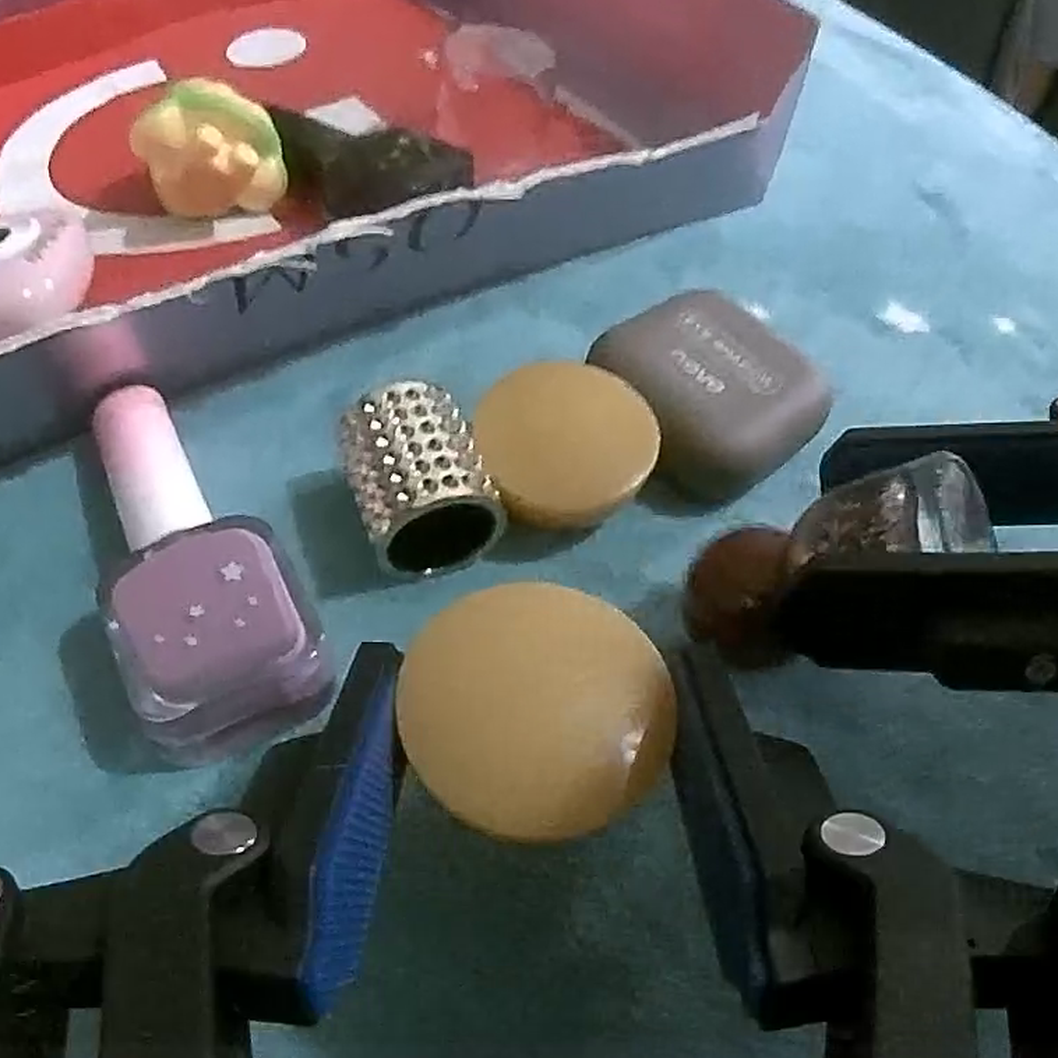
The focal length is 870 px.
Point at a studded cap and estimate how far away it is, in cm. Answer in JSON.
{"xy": [423, 482], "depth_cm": 15.0}
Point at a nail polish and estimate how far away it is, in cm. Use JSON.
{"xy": [193, 593], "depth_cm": 13.4}
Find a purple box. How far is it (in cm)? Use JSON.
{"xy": [626, 175], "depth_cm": 21.1}
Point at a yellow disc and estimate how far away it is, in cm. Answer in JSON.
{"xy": [535, 729], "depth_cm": 10.6}
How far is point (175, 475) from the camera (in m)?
0.153
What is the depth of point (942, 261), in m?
0.271
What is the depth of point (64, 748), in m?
0.130
